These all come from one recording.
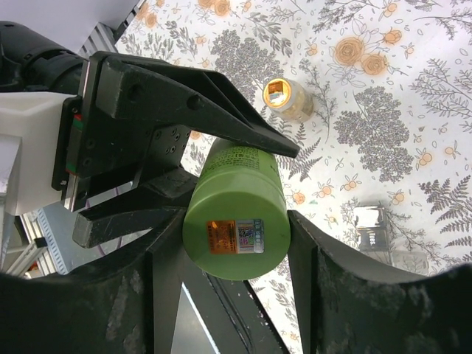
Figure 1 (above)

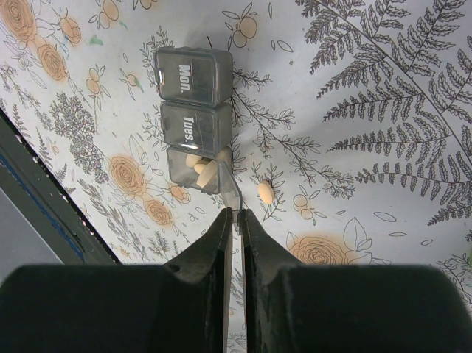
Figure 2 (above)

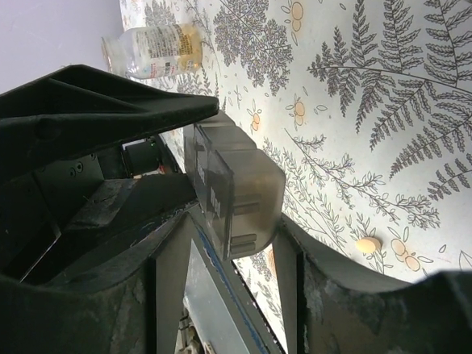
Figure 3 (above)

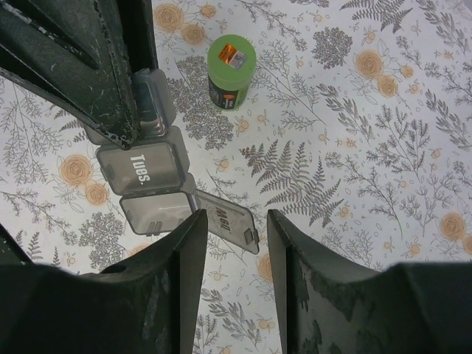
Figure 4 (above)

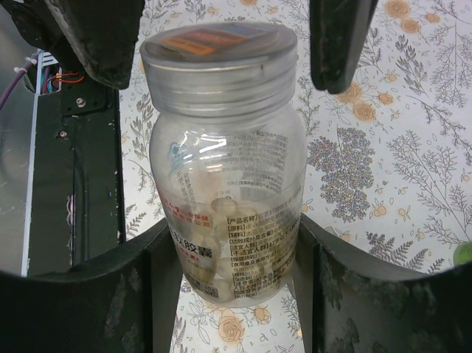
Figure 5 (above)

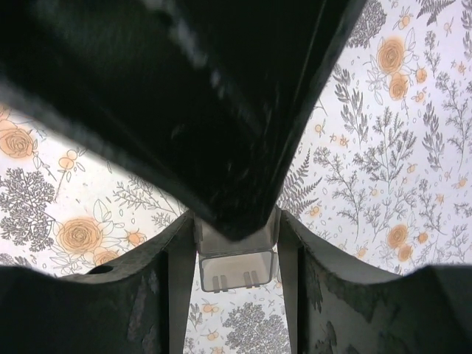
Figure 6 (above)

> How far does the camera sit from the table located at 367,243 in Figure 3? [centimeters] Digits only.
18.6
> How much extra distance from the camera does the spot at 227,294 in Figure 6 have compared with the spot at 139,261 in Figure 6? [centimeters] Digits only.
29.2
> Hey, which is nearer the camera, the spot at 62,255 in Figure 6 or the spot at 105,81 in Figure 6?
spot at 105,81 in Figure 6
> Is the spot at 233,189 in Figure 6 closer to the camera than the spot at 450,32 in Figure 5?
yes
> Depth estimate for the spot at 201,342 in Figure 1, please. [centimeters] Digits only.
53.9
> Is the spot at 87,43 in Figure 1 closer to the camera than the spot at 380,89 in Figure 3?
no
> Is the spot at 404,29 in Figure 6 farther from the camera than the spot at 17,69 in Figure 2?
yes
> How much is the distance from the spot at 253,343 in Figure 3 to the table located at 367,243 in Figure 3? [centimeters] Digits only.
32.5
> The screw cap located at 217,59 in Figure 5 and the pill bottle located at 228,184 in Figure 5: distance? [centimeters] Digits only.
3.2
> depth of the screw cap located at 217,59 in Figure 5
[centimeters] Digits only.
6.0
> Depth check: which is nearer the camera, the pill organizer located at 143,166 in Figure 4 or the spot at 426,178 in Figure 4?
pill organizer located at 143,166 in Figure 4
